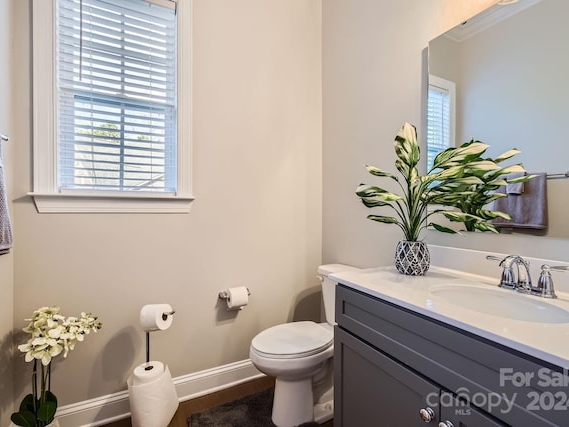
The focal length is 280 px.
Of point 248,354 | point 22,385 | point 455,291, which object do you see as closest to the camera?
point 455,291

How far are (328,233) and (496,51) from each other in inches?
53.8

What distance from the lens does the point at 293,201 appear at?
2.07 meters

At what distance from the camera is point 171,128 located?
169 centimetres

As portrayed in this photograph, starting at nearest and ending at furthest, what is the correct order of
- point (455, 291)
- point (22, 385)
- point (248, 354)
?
point (455, 291), point (22, 385), point (248, 354)

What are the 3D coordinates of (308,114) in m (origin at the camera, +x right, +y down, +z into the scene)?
(0.18, -0.75, 2.12)

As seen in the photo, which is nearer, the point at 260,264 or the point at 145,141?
the point at 145,141

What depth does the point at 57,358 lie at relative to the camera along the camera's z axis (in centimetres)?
141

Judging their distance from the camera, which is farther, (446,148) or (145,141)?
(145,141)

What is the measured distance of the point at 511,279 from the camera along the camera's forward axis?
102 cm

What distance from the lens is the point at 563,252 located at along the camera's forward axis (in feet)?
3.26

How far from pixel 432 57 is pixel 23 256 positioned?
224 centimetres

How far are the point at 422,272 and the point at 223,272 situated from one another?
1.17 metres

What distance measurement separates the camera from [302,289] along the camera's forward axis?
2.12m

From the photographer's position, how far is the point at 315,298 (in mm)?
2181

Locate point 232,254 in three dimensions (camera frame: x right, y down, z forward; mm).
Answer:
(-344, 272, 1843)

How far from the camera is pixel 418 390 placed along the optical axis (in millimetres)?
831

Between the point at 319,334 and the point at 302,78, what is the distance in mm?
1768

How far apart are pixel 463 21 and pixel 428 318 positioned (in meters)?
1.34

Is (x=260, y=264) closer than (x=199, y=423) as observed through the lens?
No

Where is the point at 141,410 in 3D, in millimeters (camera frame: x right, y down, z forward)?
(-688, 947, 1336)

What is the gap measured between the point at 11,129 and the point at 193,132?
0.83 meters

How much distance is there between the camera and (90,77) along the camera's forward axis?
1506mm
